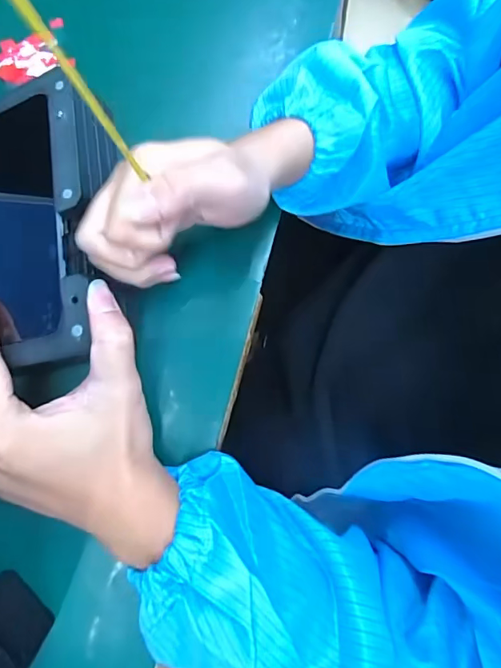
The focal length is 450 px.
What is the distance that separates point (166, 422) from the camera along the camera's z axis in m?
0.323

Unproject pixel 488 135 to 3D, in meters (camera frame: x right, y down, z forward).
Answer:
(0.127, -0.111, 0.253)

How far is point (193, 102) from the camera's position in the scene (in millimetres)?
365

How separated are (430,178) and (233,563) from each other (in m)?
0.242

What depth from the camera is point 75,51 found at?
1.131ft

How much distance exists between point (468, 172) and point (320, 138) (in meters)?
0.086

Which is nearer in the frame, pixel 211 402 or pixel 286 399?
pixel 211 402

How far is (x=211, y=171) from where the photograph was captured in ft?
0.715

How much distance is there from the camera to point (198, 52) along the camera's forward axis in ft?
1.209

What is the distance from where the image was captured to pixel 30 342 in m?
0.245

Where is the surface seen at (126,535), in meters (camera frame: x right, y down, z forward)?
(-0.070, 0.104, 0.260)

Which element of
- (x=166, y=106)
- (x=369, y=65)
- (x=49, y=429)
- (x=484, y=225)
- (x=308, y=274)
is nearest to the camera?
(x=49, y=429)

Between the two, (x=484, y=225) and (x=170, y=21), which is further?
(x=170, y=21)

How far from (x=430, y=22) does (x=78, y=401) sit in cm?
37.9

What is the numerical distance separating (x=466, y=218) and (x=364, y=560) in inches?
7.94

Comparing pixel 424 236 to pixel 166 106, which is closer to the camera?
pixel 424 236

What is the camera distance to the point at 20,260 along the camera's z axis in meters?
0.254

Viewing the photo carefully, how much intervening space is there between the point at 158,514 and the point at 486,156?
263 millimetres

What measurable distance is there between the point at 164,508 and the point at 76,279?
131mm

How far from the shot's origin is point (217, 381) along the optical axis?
0.343 metres

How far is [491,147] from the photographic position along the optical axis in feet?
0.836

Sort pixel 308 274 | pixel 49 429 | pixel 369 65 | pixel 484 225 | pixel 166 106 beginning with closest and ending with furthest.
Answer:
pixel 49 429 < pixel 484 225 < pixel 369 65 < pixel 166 106 < pixel 308 274

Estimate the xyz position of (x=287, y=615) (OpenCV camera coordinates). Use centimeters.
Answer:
(1.3, 13.6, 26.8)
